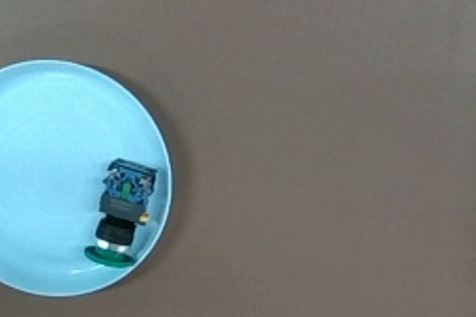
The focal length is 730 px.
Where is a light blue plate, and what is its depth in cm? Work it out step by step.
Position in the image: (30, 139)
Endpoints: (52, 60), (52, 295)
Apparent span = 295 - 60 = 235 px
True span ≈ 18.3 cm
Distance = focal length * true span / apparent span = 730 * 18.3 / 235 = 56.8 cm
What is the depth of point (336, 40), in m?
0.551
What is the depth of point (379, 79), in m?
0.555
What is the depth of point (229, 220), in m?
0.575
